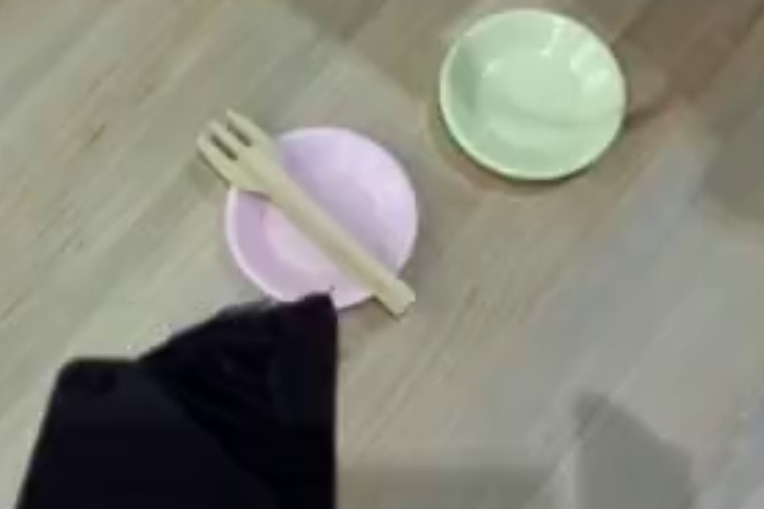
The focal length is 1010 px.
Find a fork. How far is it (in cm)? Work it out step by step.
Location: (308, 217)
Endpoints: (210, 121), (402, 313)
Apparent size = √((402 - 210)² + (313 - 121)²) = 272 px
Real size ≈ 11.4 cm
Distance from the camera = focal length × real size / apparent size = 1010 × 11.4 / 272 = 42.3 cm
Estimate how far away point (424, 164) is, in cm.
43.3
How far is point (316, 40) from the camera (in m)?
0.449
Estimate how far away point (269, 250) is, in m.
0.413
